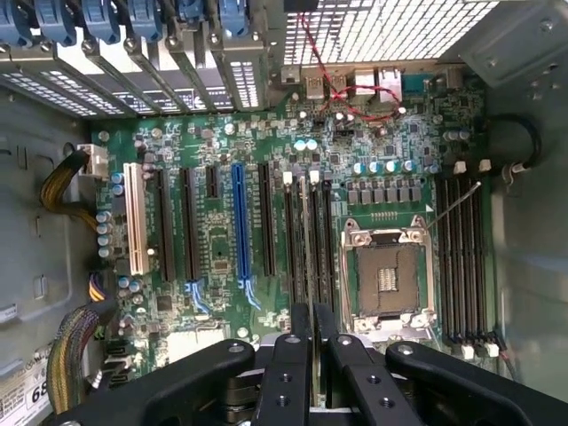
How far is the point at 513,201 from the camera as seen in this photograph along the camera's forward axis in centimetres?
27.0

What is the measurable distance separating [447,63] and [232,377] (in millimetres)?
265

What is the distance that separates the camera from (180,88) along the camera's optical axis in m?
0.23

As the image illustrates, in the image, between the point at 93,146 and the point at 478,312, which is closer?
the point at 93,146

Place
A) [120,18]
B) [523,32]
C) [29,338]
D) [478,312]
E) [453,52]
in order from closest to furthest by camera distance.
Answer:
[120,18]
[523,32]
[29,338]
[453,52]
[478,312]

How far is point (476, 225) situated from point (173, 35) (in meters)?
0.26

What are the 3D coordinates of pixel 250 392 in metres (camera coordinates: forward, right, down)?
(0.099, -0.009, 0.050)

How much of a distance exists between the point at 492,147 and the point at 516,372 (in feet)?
0.59

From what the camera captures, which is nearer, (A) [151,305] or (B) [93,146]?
(B) [93,146]

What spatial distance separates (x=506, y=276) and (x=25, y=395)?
1.142 ft

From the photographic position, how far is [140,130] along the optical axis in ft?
0.93

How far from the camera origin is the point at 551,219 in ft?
0.76

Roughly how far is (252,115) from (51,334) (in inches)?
8.42

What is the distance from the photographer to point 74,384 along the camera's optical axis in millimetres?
204

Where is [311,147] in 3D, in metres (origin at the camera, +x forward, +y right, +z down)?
(0.278, 0.023, -0.055)

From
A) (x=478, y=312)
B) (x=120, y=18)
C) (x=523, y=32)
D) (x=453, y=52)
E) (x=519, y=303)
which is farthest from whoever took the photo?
(x=478, y=312)

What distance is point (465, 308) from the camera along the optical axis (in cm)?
29.3

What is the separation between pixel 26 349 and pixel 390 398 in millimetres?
224

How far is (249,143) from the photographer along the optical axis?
286mm

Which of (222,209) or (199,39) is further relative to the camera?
(222,209)

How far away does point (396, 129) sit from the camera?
289mm

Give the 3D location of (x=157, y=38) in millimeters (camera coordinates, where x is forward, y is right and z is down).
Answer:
(168, -61, -87)

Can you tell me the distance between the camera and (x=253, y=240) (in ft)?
0.94
